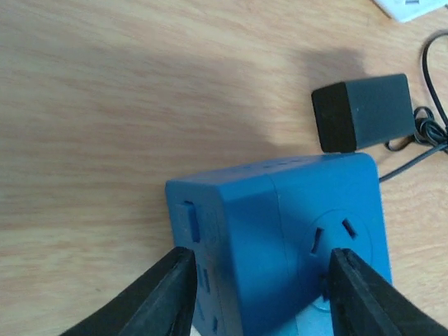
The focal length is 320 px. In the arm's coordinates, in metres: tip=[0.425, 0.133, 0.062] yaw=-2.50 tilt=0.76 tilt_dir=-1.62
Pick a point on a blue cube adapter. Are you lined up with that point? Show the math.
Blue cube adapter: pixel (280, 237)
Spot straight below the gripper: (262, 265)
Error right in the image: about -0.003 m
Error up in the image: about 0.010 m
Image right, in the arm's axes = (cos(yaw), sin(yaw)) = (cos(-2.50), sin(-2.50)) = (-0.801, -0.598)
Image up, in the arm's axes = (-sin(yaw), cos(yaw)) = (0.598, -0.801)
Move = error right * image right + error up * image up = -0.003 * (-0.801, -0.598) + 0.010 * (0.598, -0.801) = (0.008, -0.006) m
Goal = tip + move = (0.425, 0.133) + (0.008, -0.006) = (0.433, 0.127) m
Length of the move = sqrt(0.008^2 + (-0.006)^2) = 0.010 m
Lined up (within 0.02 m)? 0.010 < 0.02, so yes
